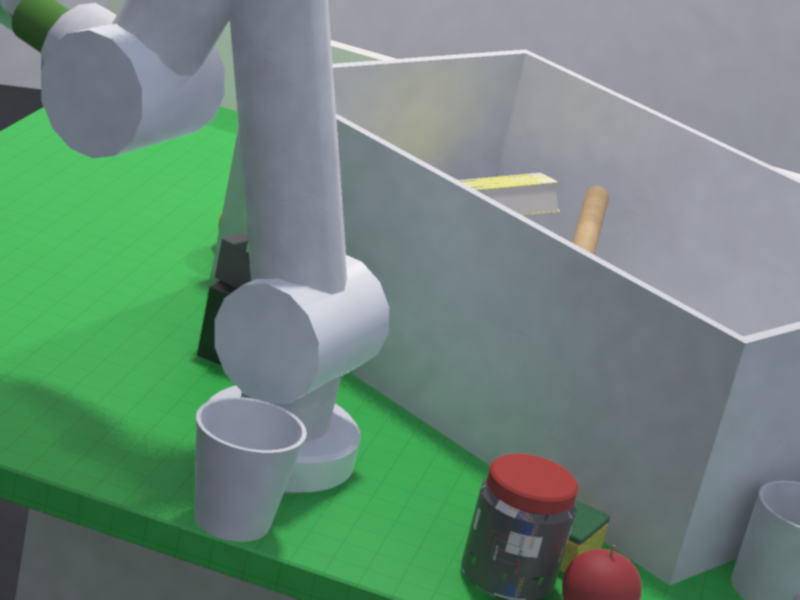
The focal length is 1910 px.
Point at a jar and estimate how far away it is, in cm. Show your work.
Pixel: (520, 527)
Endpoints: (473, 515), (567, 540)
Size in pixels = sqrt((567 - 473)^2 + (540 - 515)^2) = 97 px
Actual size: about 7.4 cm
Depth = focal length * actual size / size in pixels = 1910 * 7.4 / 97 = 145.7 cm
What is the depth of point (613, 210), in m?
2.03
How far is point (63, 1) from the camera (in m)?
4.84
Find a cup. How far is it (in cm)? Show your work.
Pixel: (240, 474)
Endpoints: (247, 540), (251, 399)
Size in pixels = sqrt((251 - 247)^2 + (540 - 399)^2) = 141 px
Actual size: about 11.1 cm
Depth = focal length * actual size / size in pixels = 1910 * 11.1 / 141 = 150.4 cm
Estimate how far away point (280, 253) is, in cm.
150.0
